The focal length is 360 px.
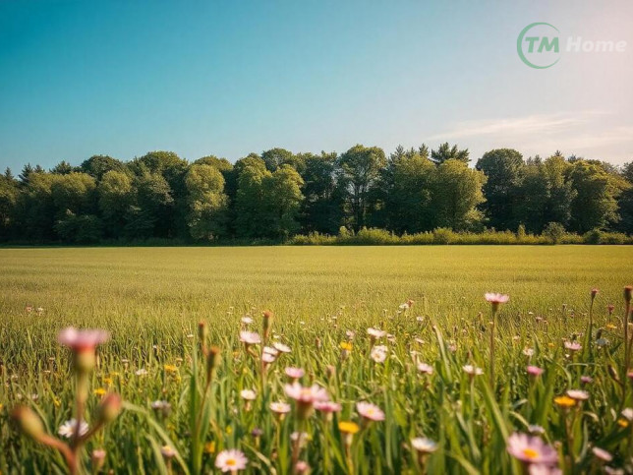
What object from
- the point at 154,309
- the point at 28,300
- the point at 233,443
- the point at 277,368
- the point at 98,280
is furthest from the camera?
the point at 98,280

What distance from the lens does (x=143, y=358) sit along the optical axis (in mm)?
3910

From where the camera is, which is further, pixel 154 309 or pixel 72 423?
pixel 154 309

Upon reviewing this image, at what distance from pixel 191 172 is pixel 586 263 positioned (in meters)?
62.2

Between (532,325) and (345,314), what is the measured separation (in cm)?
244

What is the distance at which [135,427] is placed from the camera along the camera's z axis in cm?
166

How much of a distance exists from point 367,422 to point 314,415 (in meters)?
0.45

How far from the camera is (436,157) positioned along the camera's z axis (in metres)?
76.8

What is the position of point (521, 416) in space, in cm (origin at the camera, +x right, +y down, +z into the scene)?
(94, 82, 165)

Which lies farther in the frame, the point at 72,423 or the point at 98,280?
the point at 98,280

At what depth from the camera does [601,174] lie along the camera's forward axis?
61738 mm

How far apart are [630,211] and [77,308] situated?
83153 mm

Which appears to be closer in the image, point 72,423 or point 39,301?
point 72,423

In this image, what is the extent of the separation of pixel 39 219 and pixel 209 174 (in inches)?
1404

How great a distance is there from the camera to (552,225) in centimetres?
4415

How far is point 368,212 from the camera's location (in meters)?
72.7

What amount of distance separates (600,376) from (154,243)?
6600 centimetres

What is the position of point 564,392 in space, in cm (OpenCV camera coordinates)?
(144, 90, 210)

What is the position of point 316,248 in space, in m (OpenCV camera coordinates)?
(0.03, 1.23, 40.79)

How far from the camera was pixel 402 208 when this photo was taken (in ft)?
221

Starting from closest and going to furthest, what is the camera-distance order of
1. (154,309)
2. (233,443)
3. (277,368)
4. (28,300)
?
(233,443) → (277,368) → (154,309) → (28,300)

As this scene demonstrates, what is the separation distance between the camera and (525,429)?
1716 millimetres

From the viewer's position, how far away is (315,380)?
1828mm
